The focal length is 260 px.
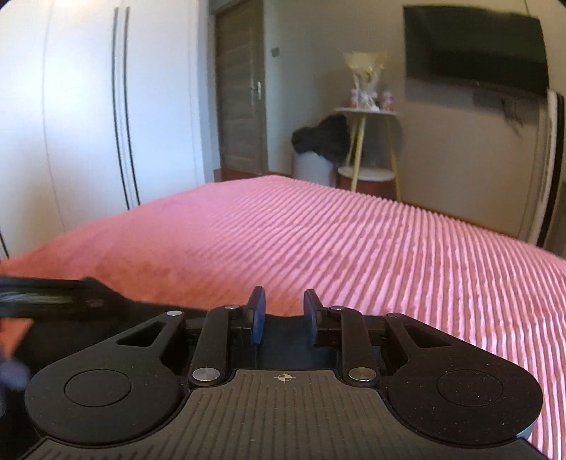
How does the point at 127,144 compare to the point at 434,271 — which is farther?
the point at 127,144

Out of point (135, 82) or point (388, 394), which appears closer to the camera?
point (388, 394)

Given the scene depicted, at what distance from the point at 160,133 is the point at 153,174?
0.748 ft

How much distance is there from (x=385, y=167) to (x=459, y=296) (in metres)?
1.647

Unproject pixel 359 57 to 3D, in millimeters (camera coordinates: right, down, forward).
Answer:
(474, -1165, 1376)

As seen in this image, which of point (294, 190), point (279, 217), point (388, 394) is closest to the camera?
point (388, 394)

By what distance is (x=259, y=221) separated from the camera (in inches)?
18.02

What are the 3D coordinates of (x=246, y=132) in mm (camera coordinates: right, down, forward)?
(-451, -1174, 2784)

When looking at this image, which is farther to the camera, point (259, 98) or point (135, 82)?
point (259, 98)

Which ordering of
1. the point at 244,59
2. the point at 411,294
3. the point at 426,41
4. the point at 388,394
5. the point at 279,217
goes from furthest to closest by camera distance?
the point at 244,59 → the point at 426,41 → the point at 279,217 → the point at 411,294 → the point at 388,394

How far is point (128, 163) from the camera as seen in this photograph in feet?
3.736

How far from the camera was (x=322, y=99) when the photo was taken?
6.472 ft

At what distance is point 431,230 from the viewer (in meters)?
0.401

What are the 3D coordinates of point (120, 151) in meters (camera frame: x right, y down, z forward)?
(-0.833, -0.433, 1.086)

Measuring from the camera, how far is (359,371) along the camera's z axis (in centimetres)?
5.8

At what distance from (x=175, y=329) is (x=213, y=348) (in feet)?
0.056

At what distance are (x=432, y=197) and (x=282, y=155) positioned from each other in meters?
1.505

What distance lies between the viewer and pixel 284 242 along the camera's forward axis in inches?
15.44

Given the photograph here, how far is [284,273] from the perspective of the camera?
32.1 centimetres

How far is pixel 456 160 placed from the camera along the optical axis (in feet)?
4.522

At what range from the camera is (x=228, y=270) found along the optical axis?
1.073ft

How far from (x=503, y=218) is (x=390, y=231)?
4.796 feet

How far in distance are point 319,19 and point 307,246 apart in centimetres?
226.2
